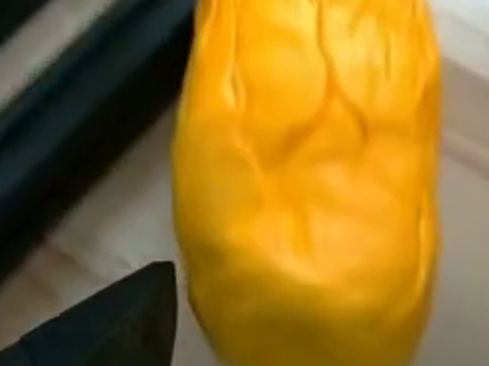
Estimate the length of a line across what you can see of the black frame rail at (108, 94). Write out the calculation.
True span ≈ 2.5 cm
Opposite edges: (64, 52), (143, 127)
Apparent span = √((143 − 64)² + (127 − 52)²) = 109 px
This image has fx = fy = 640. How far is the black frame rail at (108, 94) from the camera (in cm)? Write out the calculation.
Depth = focal length × true span / apparent span = 640 × 2.5 / 109 = 14.7 cm
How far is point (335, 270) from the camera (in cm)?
9.1
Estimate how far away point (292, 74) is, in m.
0.10
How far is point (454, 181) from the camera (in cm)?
14.7
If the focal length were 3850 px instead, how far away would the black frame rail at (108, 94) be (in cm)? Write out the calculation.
Depth = focal length × true span / apparent span = 3850 × 2.5 / 109 = 88.3 cm
